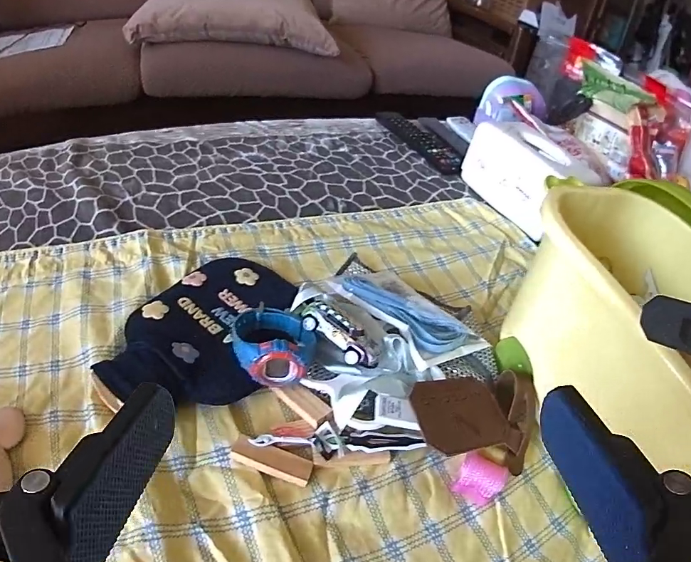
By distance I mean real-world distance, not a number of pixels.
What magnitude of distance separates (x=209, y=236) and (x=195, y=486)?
24.1 centimetres

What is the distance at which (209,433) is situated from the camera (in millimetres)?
264

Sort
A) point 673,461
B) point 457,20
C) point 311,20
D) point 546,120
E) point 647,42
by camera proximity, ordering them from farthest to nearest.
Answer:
point 647,42, point 457,20, point 311,20, point 546,120, point 673,461

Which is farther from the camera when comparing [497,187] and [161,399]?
[497,187]

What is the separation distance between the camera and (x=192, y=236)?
403mm

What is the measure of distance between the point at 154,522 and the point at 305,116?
1.05 metres

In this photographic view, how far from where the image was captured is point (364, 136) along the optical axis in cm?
64.6

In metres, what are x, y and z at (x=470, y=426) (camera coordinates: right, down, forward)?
(0.083, 0.097, 0.274)

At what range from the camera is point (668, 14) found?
196.7 centimetres

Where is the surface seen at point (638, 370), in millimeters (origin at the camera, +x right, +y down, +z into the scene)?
(162, 51, 202)

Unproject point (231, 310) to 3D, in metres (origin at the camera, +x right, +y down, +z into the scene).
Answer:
(-0.088, 0.023, 0.332)

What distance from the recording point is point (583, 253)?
0.757ft

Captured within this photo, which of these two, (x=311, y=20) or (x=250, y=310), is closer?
(x=250, y=310)

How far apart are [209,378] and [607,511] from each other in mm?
247

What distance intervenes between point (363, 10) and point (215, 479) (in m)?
1.60

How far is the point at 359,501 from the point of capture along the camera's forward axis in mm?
249

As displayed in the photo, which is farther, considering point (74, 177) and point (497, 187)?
point (497, 187)

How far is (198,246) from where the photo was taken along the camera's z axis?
395mm

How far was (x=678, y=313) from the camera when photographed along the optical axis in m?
0.13

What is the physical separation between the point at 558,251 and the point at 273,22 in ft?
2.99

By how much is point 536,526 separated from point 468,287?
0.24 meters

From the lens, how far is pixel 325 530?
0.23 metres

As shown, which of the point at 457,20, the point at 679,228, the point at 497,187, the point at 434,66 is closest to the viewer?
the point at 679,228
